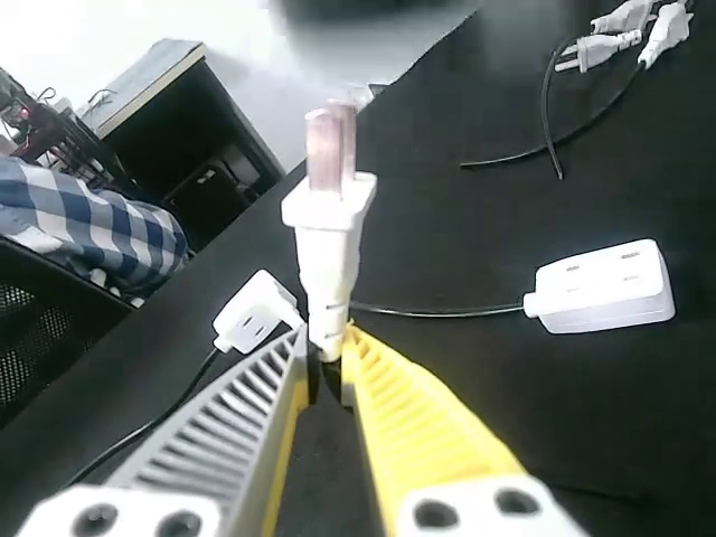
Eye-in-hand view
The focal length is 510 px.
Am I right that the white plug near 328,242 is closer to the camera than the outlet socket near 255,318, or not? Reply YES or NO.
YES

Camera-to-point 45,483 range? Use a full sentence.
The distance between the lens and point 45,483 is 33.9 cm.

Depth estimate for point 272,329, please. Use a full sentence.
From where the picture was taken, point 272,329 is about 31.7 cm away.

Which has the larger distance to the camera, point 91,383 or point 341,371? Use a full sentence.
Measured from the camera, the farther of point 91,383 and point 341,371 is point 91,383.

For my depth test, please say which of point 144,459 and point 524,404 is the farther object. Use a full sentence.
Seen from the camera, of point 144,459 and point 524,404 the further one is point 524,404.

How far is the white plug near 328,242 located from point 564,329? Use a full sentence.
The actual distance between the white plug near 328,242 and point 564,329 is close to 15.4 cm.

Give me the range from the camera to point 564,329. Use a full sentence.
From the viewpoint of this photo, point 564,329 is 22.1 cm away.

